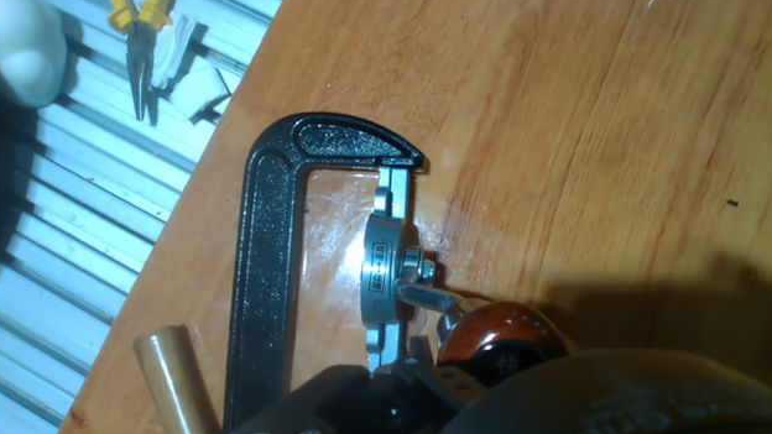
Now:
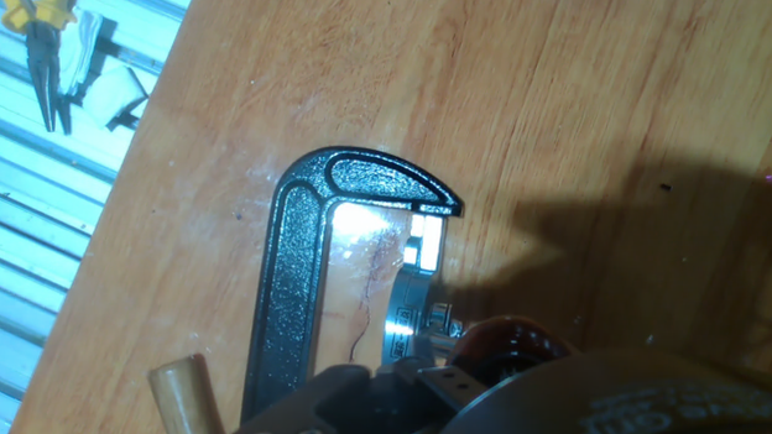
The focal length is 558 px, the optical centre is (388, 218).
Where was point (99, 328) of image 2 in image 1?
[165, 310]
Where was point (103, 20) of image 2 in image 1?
[196, 24]
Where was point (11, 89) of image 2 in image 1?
[109, 83]
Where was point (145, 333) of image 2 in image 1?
[208, 317]
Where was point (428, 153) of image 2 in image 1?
[493, 159]
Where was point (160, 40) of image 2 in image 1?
[245, 44]
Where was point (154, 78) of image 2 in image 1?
[237, 78]
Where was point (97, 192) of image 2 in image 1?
[175, 180]
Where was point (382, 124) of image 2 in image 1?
[449, 129]
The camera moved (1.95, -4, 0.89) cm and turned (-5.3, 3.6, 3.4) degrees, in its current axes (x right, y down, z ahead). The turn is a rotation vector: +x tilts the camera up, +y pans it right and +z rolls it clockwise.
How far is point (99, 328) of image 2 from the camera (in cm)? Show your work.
Same point in image 1: (165, 310)
Lens distortion: small
Corrected for the turn = (165, 310) rotated by (5.3, -3.6, -3.4) degrees = (131, 274)
Disparity in y = 274 - 328 = -54 px
Pixels from centre = 274 - 218 = 56 px
Depth = (focal length × move down - pixels from centre × move ahead) / disparity = (558 × (-4) - 56 × 0.89) / (-54) = (-2232 - 49.84) / (-54) = -2281.84 / (-54) = 42.3 cm
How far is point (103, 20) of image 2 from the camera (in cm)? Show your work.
Same point in image 1: (196, 24)
Lens distortion: small
Corrected for the turn = (196, 24) rotated by (5.3, -3.6, -3.4) degrees = (134, -28)
Disparity in y = -28 - 20 = -48 px
Pixels from centre = -28 - 218 = -246 px
Depth = (focal length × move down - pixels from centre × move ahead) / disparity = (558 × (-4) - (-246) × 0.89) / (-48) = (-2232 - (-218.94)) / (-48) = -2013.06 / (-48) = 41.9 cm
